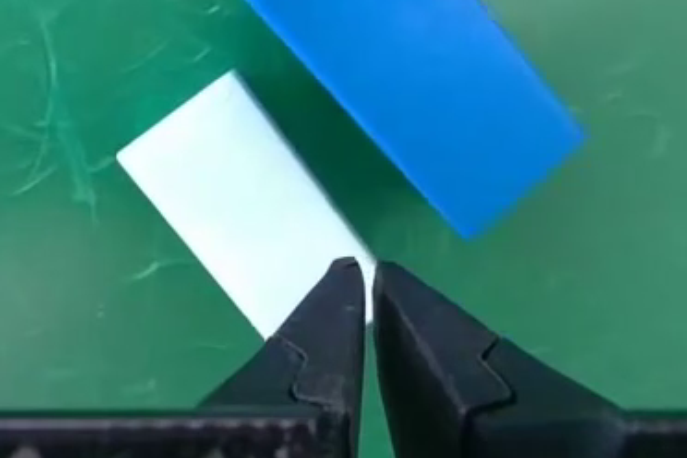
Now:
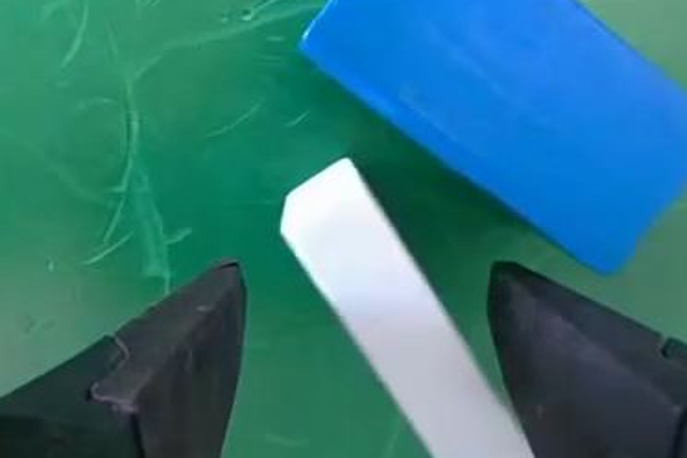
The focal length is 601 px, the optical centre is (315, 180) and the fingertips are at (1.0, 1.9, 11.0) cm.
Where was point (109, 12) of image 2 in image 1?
out of view
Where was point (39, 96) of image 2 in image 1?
out of view
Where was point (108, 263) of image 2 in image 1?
[38, 192]
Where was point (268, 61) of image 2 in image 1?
[171, 2]
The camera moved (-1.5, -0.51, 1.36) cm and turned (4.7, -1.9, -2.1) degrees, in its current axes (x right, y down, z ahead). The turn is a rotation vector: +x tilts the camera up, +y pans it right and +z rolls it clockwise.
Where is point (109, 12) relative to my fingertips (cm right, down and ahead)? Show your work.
In image 1: out of view, so can't triangulate
Estimated depth ≈ 10.5 cm
Right of the camera = (x - centre x) * depth / focal length = (109 - 315) * 10.5 / 601 = -3.6 cm
Down from the camera = (y - centre y) * depth / focal length = (12 - 180) * 10.5 / 601 = -2.9 cm
Offset = (right, down, depth) - fingertips = (-3.6, -2.9, 10.5) - (1.0, 1.9, 11.0) = (-4.6, -4.8, -0.5) cm
Between the fingers? no
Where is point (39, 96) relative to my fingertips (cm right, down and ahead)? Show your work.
In image 1: out of view, so can't triangulate
Estimated depth ≈ 10.7 cm
Right of the camera = (x - centre x) * depth / focal length = (39 - 315) * 10.7 / 601 = -4.9 cm
Down from the camera = (y - centre y) * depth / focal length = (96 - 180) * 10.7 / 601 = -1.5 cm
Offset = (right, down, depth) - fingertips = (-4.9, -1.5, 10.7) - (1.0, 1.9, 11.0) = (-5.9, -3.4, -0.3) cm
Between the fingers? no
